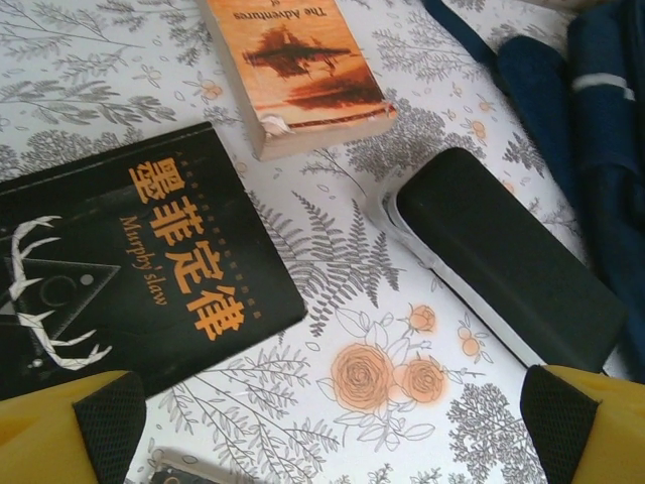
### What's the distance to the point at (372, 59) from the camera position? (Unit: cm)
33.2 cm.

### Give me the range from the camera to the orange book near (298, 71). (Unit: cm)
28.0 cm.

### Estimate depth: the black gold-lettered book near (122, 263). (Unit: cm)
22.0 cm.

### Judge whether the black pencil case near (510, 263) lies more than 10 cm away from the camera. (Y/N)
Y.

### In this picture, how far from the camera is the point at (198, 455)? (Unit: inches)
8.3 in.

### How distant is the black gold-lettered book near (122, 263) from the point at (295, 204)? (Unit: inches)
4.5 in.

